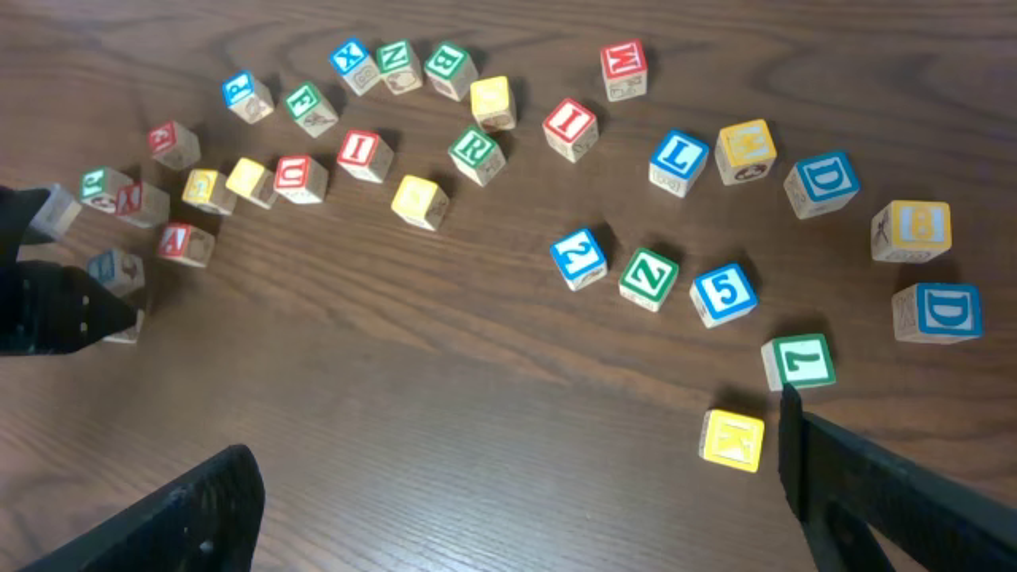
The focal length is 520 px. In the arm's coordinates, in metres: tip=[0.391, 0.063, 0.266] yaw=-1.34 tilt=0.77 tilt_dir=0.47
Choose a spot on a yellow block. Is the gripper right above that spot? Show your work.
Yellow block: pixel (734, 440)
Where the gripper would land: (594, 457)
Error right in the picture ≈ 0.085 m
Error up in the picture ≈ 0.011 m
Picture right, in the arm's axes = (cos(yaw), sin(yaw)) = (cos(-1.34), sin(-1.34)) = (0.229, -0.973)
Picture up, in the arm's axes = (-sin(yaw), cos(yaw)) = (0.973, 0.229)
Move = error right × picture right + error up × picture up = 0.085 × (0.229, -0.973) + 0.011 × (0.973, 0.229) = (0.030, -0.080) m
New position = tip + move = (0.391, 0.063) + (0.030, -0.080) = (0.421, -0.017) m
Length of the move = √(0.030² + (-0.080)²) = 0.085 m
Lined up (within 0.02 m)? 0.085 ≥ 0.02, so no
